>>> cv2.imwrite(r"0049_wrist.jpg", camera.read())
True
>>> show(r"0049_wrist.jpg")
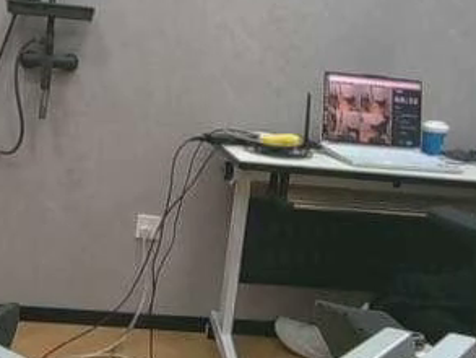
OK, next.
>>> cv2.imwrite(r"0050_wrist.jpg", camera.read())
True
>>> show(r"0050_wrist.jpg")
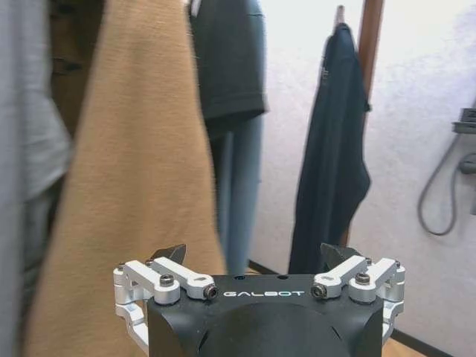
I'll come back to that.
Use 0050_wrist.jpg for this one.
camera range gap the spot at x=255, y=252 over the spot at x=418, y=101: 0.8 meters
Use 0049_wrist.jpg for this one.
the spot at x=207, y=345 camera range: 2.3 meters
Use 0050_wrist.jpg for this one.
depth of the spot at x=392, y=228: 1.5 meters
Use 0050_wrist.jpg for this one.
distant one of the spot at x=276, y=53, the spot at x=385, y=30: The spot at x=276, y=53
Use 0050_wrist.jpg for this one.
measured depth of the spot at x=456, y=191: 1.3 meters
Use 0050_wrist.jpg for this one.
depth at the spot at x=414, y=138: 1.4 meters
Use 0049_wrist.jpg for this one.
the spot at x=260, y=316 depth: 2.5 meters
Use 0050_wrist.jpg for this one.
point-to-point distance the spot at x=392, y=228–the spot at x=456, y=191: 0.3 meters
